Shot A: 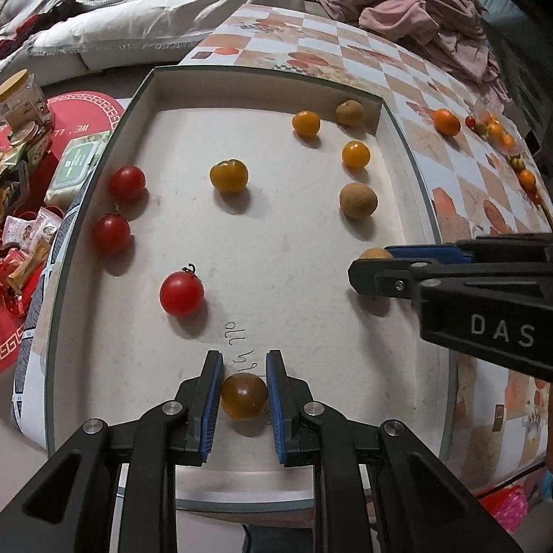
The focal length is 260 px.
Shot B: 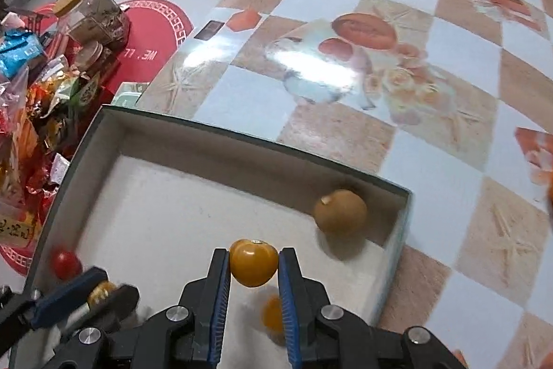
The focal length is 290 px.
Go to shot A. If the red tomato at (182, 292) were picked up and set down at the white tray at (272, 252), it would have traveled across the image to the right.
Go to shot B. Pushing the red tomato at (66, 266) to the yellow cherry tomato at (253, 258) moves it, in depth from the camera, closer
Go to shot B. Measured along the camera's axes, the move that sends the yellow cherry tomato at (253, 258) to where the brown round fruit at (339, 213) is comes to 4 centimetres right, 2 centimetres up and 2 centimetres forward.
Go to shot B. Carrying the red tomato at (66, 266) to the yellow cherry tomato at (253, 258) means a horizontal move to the right in the frame.
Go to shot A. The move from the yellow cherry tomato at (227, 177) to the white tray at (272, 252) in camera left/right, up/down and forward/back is 3 centimetres right, 4 centimetres down and 1 centimetre forward.
